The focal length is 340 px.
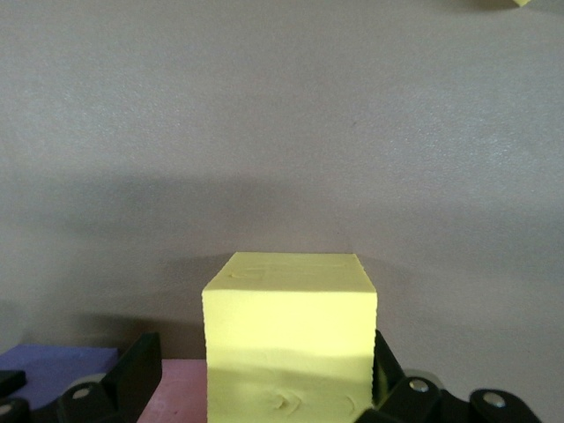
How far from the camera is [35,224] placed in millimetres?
184

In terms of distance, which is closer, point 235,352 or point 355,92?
point 235,352

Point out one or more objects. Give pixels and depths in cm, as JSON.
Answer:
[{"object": "pale yellow foam cube", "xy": [291, 327], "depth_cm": 11.8}]

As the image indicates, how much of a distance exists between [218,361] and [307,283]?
42mm

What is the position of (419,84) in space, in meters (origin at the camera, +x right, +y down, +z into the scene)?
(0.065, -0.062, 0.163)

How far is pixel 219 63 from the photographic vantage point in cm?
16.8

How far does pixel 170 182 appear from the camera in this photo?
0.579 feet

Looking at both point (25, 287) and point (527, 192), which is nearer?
point (527, 192)

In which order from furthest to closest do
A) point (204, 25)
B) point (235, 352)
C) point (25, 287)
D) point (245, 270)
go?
point (25, 287) > point (204, 25) > point (245, 270) > point (235, 352)

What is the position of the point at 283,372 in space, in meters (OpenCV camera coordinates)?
(0.000, 0.056, 0.120)

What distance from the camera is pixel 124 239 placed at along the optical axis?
181mm

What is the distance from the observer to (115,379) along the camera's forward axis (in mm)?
113

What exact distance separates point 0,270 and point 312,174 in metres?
0.181

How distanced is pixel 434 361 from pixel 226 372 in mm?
117

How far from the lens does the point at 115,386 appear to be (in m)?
0.112

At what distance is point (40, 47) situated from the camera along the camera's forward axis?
172 mm

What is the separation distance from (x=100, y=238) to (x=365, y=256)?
0.141m

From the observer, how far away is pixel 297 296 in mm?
117
